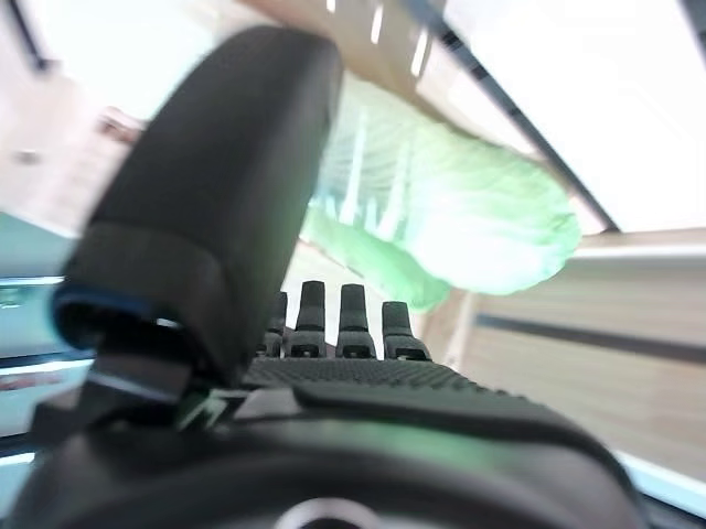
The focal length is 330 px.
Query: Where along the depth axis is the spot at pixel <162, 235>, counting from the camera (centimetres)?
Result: Around 5.2 cm.
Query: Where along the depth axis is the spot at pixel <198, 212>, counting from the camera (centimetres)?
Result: Around 5.5 cm.
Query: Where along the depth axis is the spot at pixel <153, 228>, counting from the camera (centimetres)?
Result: Around 5.2 cm.
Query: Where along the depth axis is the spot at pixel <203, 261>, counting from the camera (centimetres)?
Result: Around 5.2 cm.
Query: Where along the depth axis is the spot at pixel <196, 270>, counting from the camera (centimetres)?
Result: Around 5.1 cm.
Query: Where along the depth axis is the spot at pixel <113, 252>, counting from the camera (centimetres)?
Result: Around 5.0 cm.
